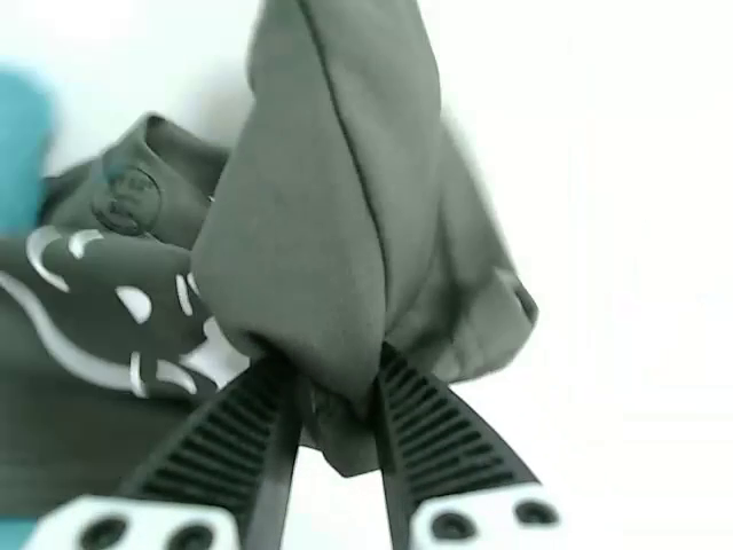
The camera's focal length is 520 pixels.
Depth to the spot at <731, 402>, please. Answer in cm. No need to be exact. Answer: 22
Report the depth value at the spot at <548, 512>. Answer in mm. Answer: 76
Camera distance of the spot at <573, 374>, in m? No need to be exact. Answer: 0.22
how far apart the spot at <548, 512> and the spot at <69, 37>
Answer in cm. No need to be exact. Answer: 22
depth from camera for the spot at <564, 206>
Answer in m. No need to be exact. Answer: 0.20
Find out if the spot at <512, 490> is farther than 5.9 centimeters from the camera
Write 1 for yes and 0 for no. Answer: 1
